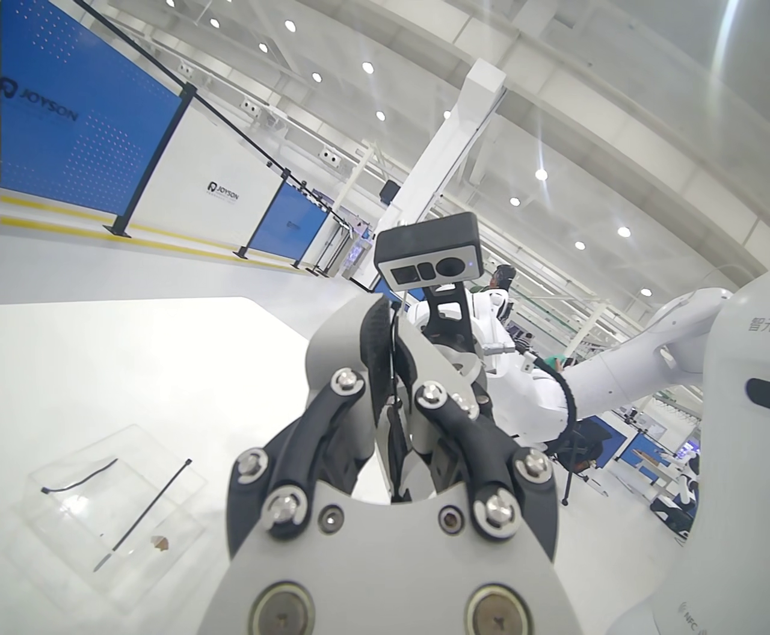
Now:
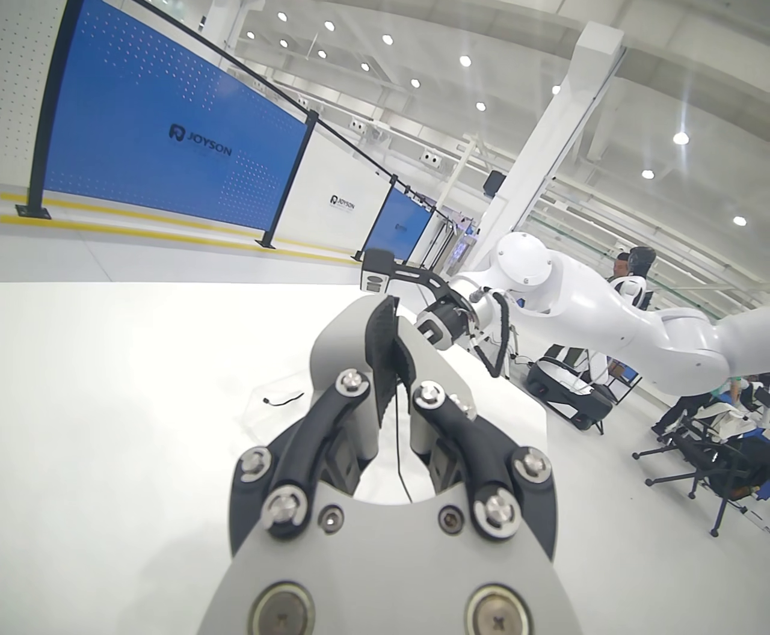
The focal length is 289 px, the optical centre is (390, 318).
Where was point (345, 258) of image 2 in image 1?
[225, 253]
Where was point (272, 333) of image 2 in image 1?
[84, 376]
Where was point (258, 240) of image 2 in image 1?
[108, 226]
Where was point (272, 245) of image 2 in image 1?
[127, 233]
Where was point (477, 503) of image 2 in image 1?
on the gripper
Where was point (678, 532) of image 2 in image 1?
hidden
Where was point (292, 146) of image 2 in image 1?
[161, 120]
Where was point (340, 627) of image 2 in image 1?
on the gripper
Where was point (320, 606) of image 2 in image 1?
on the gripper
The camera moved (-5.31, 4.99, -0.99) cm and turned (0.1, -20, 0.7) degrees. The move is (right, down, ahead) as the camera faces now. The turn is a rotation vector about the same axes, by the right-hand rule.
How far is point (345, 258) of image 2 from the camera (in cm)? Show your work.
In image 1: (225, 253)
Lens distortion: small
Corrected for the turn = (225, 253) rotated by (-0.1, 20, -0.7) degrees = (340, 262)
Shift in x = 340 − 345 = -5 px, too small to triangulate
Estimated depth ≈ 375.1 cm
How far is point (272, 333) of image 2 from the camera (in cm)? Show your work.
In image 1: (84, 376)
Lens distortion: too large to triangulate
Estimated depth ≈ 42.9 cm
